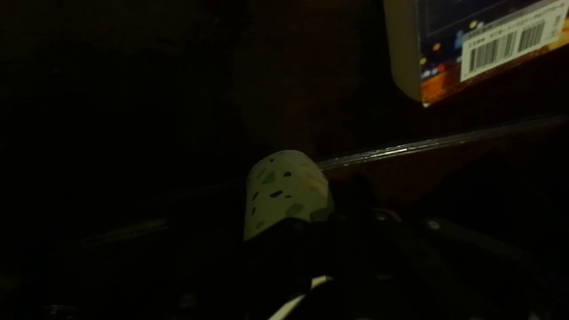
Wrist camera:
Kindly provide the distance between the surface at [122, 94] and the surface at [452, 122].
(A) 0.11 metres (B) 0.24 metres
(B) 0.24 metres
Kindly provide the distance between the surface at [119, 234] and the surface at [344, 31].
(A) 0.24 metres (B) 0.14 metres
(A) 0.24 metres
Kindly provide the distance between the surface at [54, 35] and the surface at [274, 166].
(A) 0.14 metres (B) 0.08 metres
(A) 0.14 metres
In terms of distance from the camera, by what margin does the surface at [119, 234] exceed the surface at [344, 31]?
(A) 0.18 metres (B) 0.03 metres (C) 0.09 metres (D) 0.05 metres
(C) 0.09 metres
